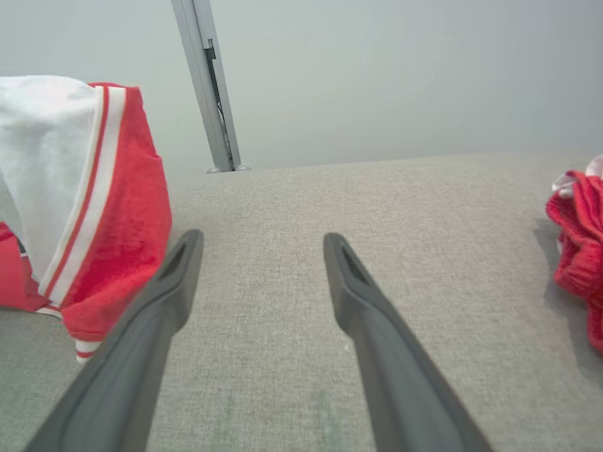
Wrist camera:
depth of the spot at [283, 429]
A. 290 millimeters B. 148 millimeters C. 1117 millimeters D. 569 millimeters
B
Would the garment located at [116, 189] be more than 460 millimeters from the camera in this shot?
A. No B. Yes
A
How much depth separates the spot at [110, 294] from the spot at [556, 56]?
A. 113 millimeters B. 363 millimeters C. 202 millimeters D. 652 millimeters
B
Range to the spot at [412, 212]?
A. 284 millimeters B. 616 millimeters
A
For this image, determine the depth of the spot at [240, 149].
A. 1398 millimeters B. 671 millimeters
B
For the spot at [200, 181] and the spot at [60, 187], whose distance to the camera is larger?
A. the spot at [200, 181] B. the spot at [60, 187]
A
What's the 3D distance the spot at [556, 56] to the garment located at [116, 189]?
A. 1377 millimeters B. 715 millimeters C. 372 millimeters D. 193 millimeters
B
